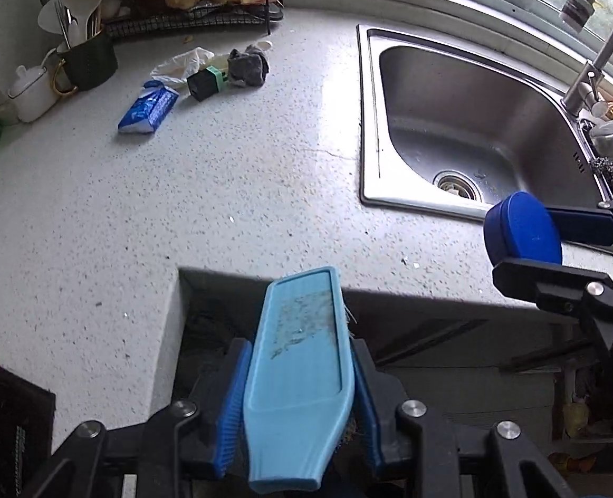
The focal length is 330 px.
Of the steel sink seen at (460,131) and the utensil cup seen at (86,59), the more distant from the viewpoint is the steel sink.
The 3D distance between the blue tissue pack seen at (149,109) and the light blue scrub brush seen at (302,373) comes to 14.2 inches.
The distance between the lens and the light blue scrub brush seen at (302,373) is 3.7 inches.
The camera is separated from the grey rag seen at (249,65) by 13.9 inches.
From the viewpoint of this photo, pixel (101,120) is 13.9 inches away.
In camera coordinates, pixel (102,281) has a depth of 10.1 inches.
The range from the camera to the blue tissue pack seen at (149,109) is 12.9 inches.
In this image, the depth of pixel (79,214) is roughly 11.3 inches.
